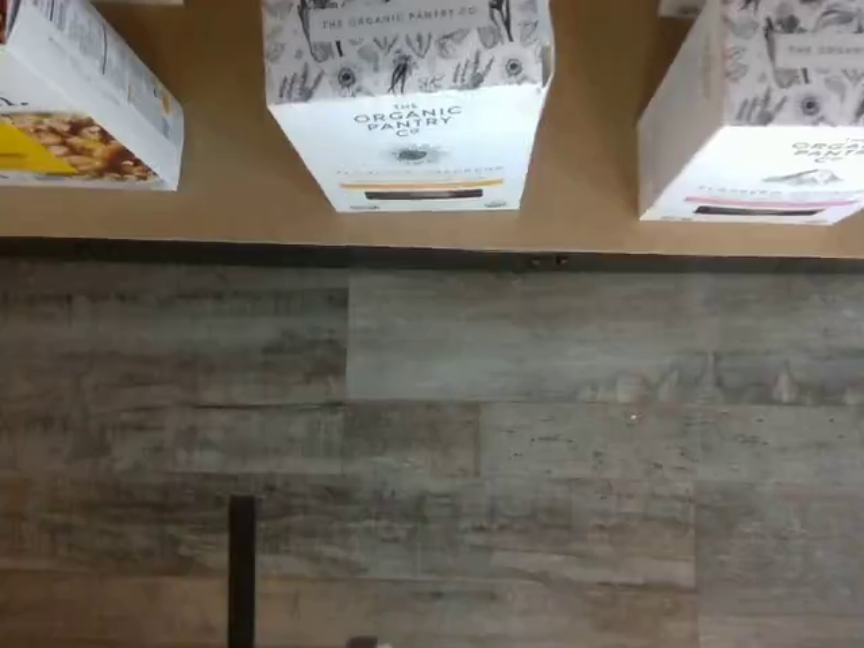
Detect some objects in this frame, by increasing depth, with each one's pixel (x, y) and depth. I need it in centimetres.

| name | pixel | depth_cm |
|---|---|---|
| white cardboard food box | [758, 116] | 34.5 |
| white cardboard food box | [393, 105] | 35.8 |
| white cardboard food box | [78, 107] | 40.1 |

